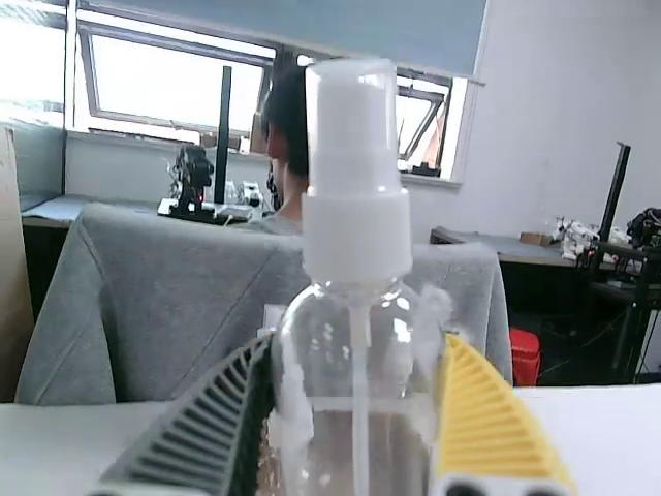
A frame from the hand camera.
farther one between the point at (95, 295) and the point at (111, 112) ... The point at (111, 112)
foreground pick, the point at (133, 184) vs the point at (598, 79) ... The point at (133, 184)
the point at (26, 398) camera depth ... 0.514 meters
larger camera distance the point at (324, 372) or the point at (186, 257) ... The point at (186, 257)
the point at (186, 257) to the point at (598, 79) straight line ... 3.090 meters
